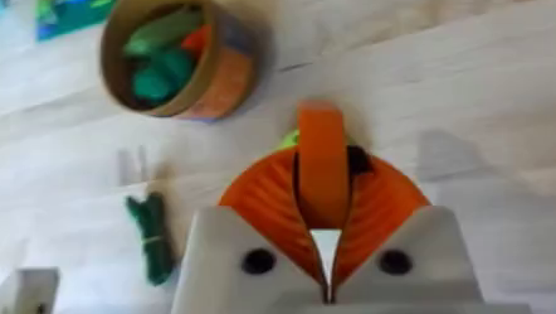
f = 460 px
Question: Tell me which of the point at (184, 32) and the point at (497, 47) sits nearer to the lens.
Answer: The point at (497, 47) is nearer the lens.

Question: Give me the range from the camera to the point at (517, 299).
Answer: Looks like 0.346 m.

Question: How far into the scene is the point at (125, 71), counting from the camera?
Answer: Around 0.469 m.

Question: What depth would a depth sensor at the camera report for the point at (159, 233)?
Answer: Around 0.511 m.

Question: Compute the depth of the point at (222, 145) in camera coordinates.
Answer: I'd estimate 0.497 m.

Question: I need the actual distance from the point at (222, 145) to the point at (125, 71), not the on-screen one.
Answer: Close to 0.121 m.

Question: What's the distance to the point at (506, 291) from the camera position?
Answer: About 0.350 m.

